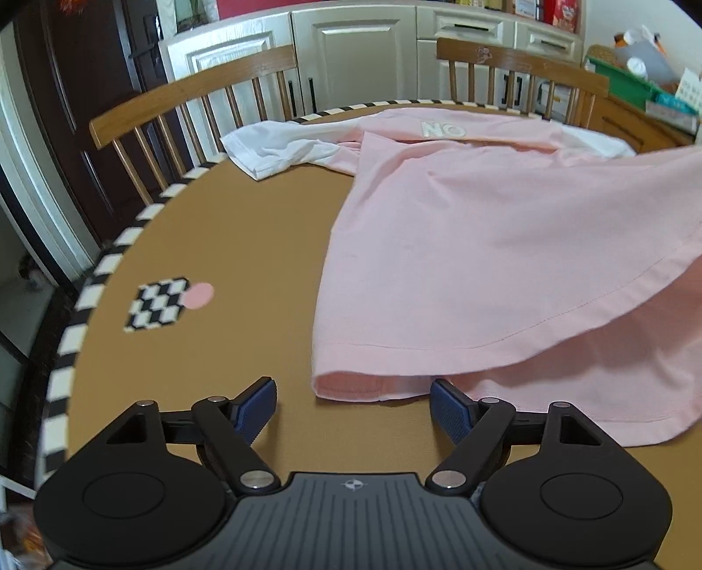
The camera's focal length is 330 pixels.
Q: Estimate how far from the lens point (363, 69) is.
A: 89.0 cm.
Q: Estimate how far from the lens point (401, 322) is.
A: 16.3 cm.
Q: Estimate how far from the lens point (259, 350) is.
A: 18.7 cm.
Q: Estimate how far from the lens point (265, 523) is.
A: 4.6 cm.
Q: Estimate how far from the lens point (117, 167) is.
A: 126.5 cm.
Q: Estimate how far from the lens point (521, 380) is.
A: 14.5 cm.
